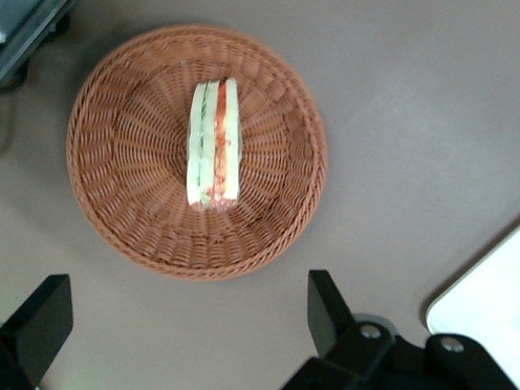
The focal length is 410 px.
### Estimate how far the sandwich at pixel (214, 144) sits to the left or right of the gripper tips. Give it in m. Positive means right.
-0.017

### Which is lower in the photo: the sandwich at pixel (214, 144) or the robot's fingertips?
The robot's fingertips

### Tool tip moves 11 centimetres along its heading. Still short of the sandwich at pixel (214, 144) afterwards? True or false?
True

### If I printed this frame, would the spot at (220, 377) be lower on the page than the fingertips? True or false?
True

